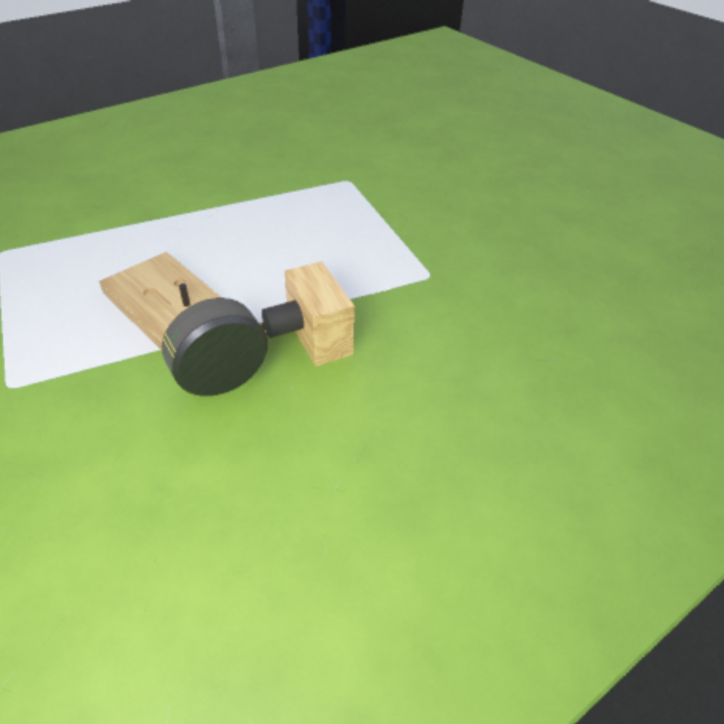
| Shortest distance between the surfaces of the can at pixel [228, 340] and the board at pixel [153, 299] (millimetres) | 43 |
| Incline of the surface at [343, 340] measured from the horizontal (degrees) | 90 |
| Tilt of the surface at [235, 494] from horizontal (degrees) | 0 |
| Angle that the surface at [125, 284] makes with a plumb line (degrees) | 90 |
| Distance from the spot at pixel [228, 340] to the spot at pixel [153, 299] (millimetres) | 159 |
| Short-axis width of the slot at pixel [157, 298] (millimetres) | 13 |
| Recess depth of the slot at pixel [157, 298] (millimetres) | 5 |
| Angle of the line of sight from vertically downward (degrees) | 45 |
